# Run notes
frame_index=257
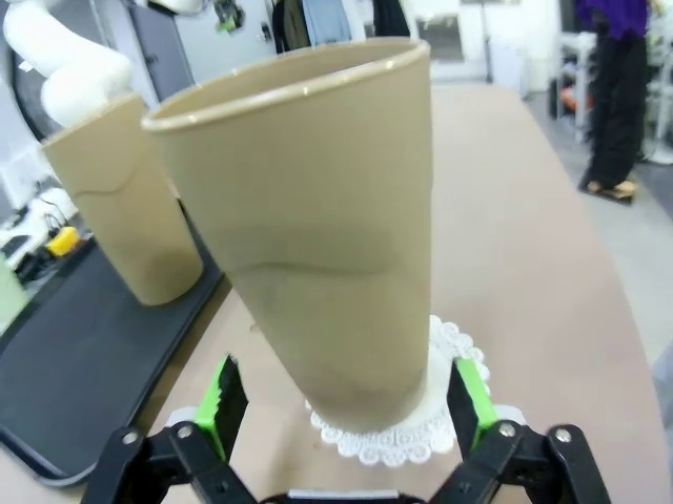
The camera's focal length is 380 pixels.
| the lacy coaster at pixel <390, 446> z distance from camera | 16.3 cm. |
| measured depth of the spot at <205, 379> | 21.8 cm. |
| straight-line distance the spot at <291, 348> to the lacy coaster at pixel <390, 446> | 7.7 cm. |
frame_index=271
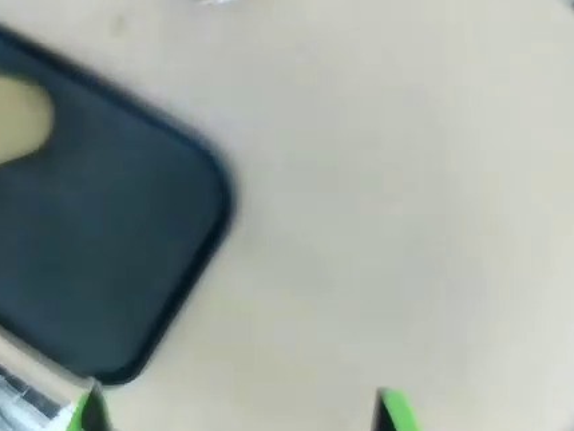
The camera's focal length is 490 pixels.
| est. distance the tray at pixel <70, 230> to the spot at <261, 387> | 22.2 cm. |
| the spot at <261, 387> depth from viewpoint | 42.4 cm. |
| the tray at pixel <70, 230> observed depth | 38.7 cm. |
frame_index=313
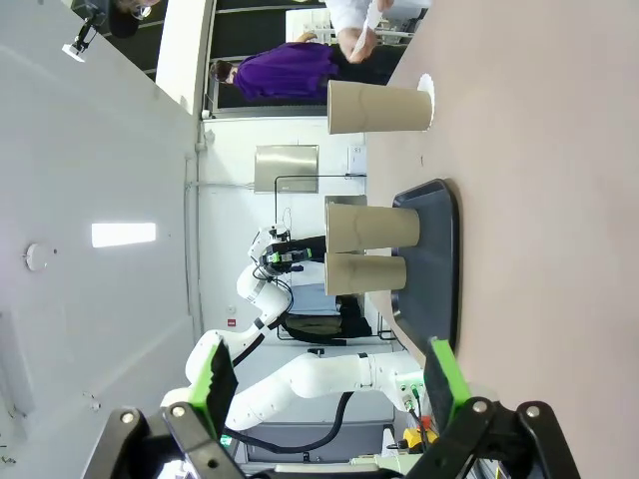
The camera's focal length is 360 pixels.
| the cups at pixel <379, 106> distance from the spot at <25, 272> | 201.9 cm. |
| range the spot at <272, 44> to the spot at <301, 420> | 485.2 cm. |
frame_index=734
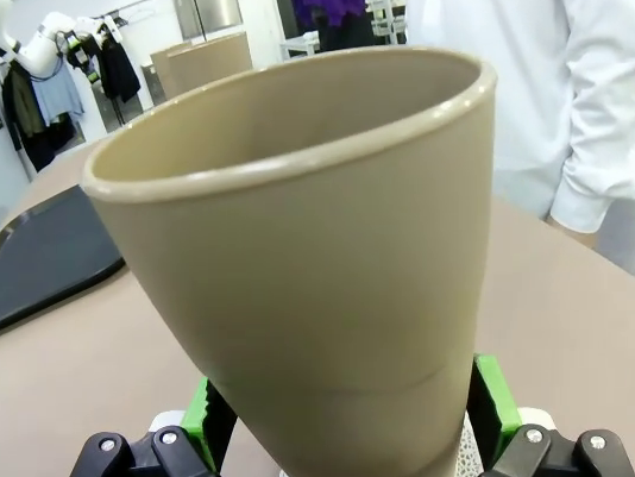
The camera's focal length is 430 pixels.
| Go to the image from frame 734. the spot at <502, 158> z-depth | 54.4 cm. |
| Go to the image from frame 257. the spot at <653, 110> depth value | 187.5 cm. |
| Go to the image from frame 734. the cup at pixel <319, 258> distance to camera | 5.7 cm. |
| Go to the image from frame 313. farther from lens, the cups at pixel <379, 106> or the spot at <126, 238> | The spot at <126, 238>. |
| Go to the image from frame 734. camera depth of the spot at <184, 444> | 8.9 cm. |
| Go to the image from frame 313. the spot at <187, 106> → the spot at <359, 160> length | 214.5 cm. |
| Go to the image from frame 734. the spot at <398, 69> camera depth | 10.0 cm. |
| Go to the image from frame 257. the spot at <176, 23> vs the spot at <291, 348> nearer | The spot at <291, 348>. |
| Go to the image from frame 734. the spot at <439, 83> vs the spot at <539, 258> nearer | The spot at <439, 83>. |
